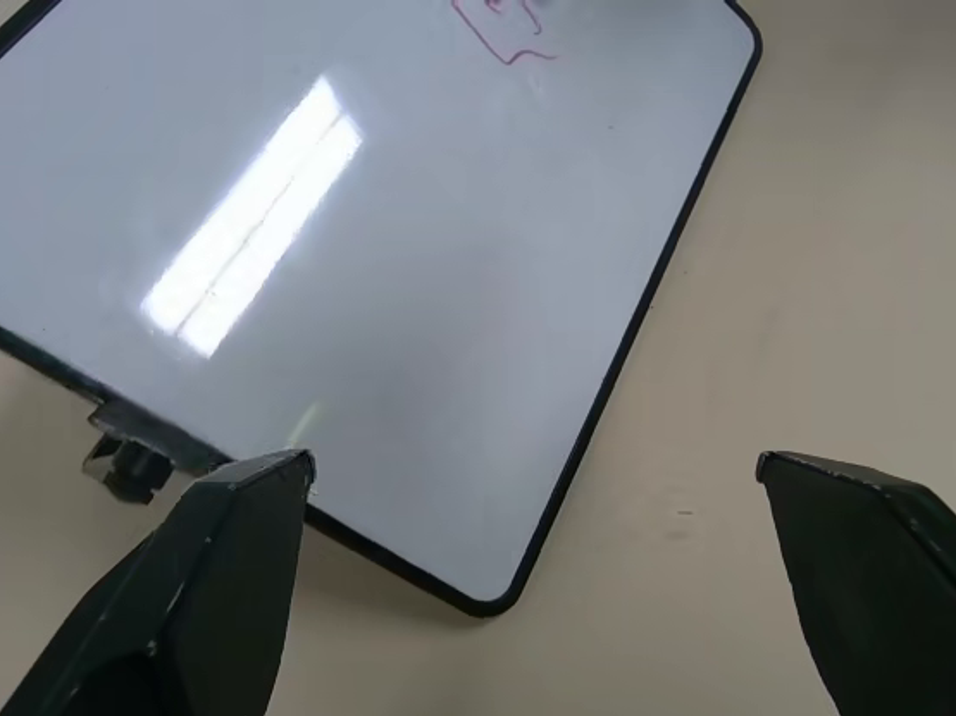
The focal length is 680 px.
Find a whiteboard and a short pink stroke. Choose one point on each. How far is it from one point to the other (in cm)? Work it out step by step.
Whiteboard: pixel (359, 233), depth ≈ 19.2 cm
Short pink stroke: pixel (531, 52), depth ≈ 23.8 cm
Offset in the image plane ≈ 9.4 cm
Depth offset = 23.8 - 19.2 = 4.6 cm
Straight-line distance = sqrt(offset in the image plane^2 + depth offset^2) = sqrt(9.4^2 + 4.6^2) = 10.5 cm
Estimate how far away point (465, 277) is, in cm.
20.7
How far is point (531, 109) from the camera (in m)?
0.233
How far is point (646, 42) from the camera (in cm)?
26.4
